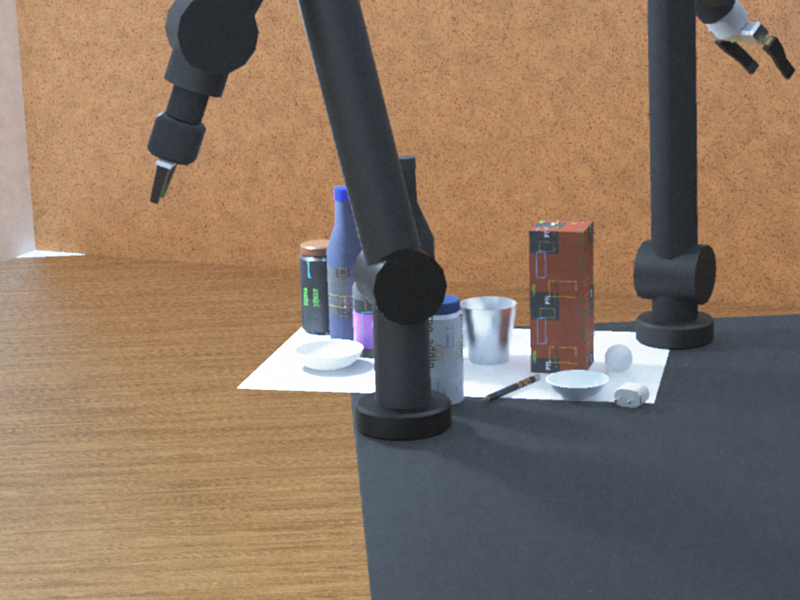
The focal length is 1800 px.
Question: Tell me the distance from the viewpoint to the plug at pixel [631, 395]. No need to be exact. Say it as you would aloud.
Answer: two hundred thirty-four centimetres

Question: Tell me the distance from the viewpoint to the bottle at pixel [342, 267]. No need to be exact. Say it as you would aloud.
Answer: two hundred sixty-seven centimetres

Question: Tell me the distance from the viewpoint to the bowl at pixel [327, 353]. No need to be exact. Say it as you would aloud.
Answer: two hundred sixty-one centimetres

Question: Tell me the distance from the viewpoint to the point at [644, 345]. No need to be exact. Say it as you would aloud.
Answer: two hundred sixty-four centimetres

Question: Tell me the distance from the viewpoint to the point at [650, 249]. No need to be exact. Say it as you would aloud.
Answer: two hundred sixty-two centimetres

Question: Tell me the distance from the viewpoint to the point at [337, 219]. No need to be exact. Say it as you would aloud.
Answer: two hundred sixty-seven centimetres

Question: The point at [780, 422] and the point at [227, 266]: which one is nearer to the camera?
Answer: the point at [780, 422]

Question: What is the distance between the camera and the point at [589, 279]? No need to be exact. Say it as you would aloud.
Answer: two hundred fifty centimetres

